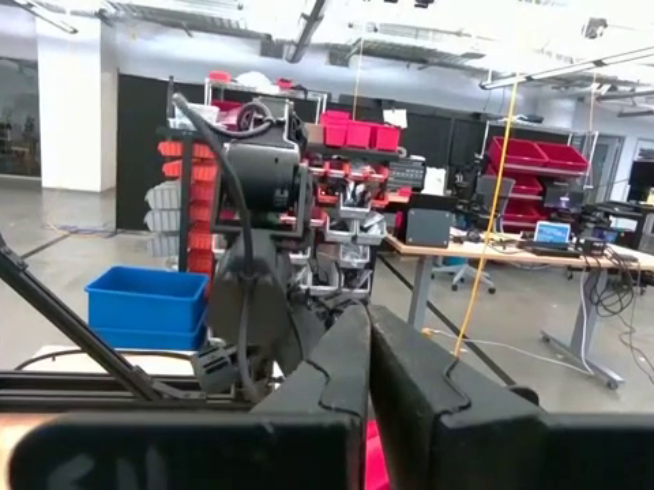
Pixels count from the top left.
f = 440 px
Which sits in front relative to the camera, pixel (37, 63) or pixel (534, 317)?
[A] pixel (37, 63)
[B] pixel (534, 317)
[B]
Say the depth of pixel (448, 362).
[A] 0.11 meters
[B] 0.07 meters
[B]
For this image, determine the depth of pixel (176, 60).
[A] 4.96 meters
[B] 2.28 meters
[A]
